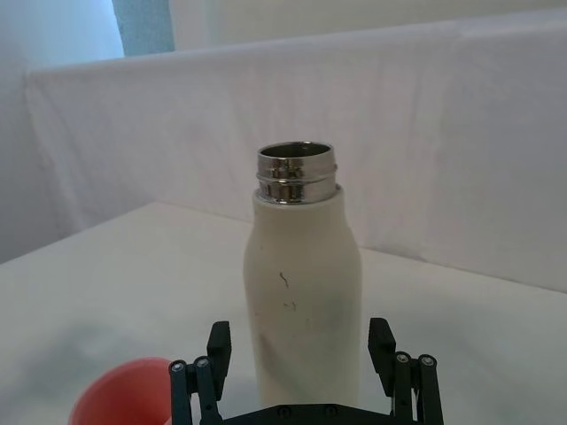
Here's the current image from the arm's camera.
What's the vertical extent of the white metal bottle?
Its top is 22 cm up.
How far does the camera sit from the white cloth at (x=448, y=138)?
Somewhere near 40 cm.
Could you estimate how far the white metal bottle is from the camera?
The camera is 17 cm from the white metal bottle.
